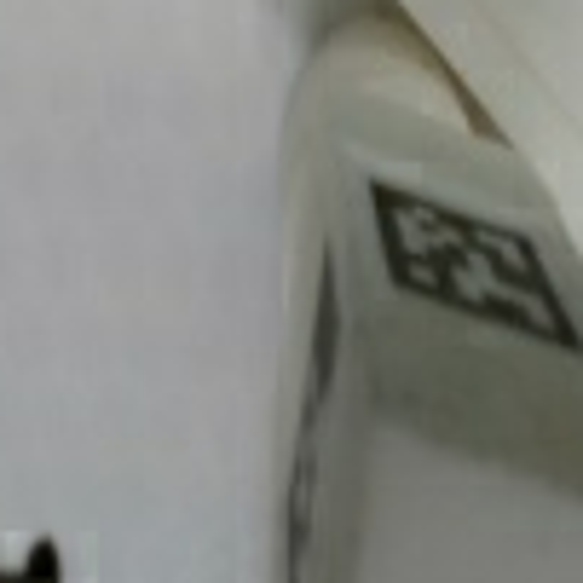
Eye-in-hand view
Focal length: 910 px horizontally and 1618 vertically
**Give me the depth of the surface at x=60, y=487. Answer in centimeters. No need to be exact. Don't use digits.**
Eighteen centimetres

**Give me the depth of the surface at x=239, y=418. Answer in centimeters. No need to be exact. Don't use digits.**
Seventeen centimetres

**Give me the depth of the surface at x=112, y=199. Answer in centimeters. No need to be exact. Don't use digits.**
Sixteen centimetres

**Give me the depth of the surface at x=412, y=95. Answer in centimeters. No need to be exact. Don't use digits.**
Fourteen centimetres

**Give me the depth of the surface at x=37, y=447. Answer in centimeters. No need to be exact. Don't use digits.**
Seventeen centimetres

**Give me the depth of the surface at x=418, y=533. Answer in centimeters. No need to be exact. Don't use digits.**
Seven centimetres

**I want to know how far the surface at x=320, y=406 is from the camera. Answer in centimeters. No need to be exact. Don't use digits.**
Nine centimetres

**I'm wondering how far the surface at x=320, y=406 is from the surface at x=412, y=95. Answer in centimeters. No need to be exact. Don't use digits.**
Six centimetres

